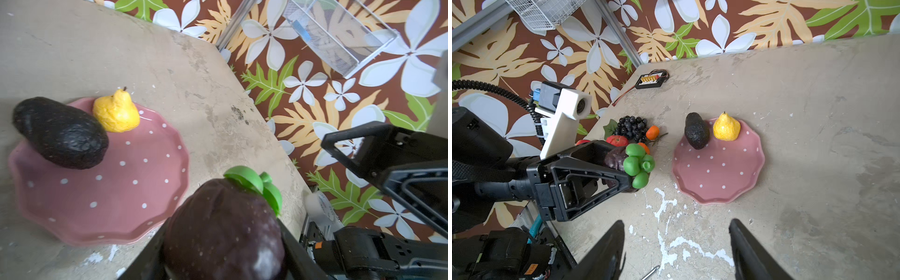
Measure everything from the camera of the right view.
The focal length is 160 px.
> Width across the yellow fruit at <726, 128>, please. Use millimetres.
56 mm
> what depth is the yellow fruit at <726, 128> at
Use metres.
Roughly 0.325 m.
